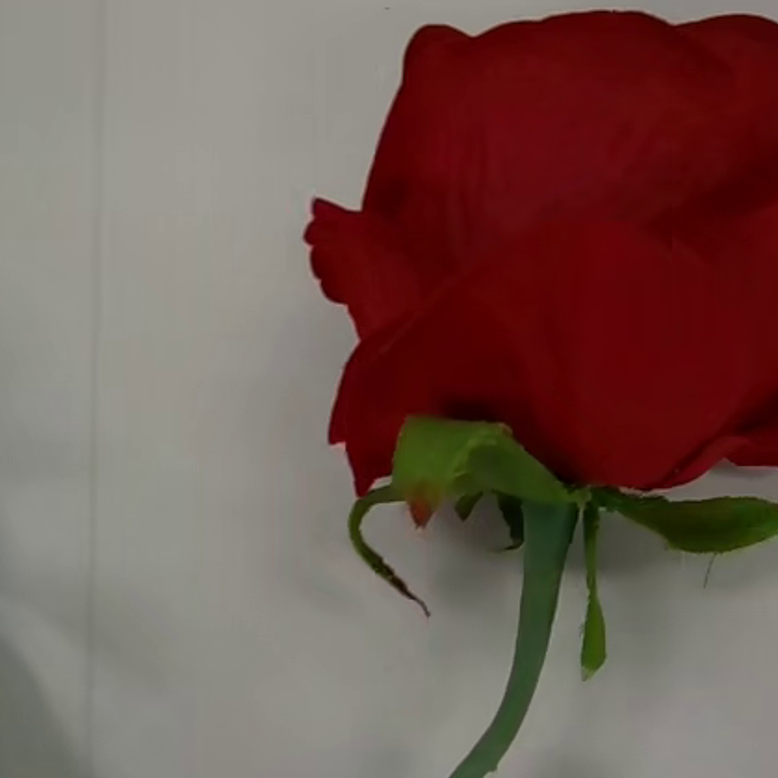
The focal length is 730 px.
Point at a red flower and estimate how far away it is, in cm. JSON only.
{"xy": [628, 251], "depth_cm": 7.9}
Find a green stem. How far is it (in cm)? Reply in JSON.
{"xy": [548, 535], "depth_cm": 10.9}
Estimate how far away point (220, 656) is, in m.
0.165
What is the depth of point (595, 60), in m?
0.085
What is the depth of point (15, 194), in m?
0.185
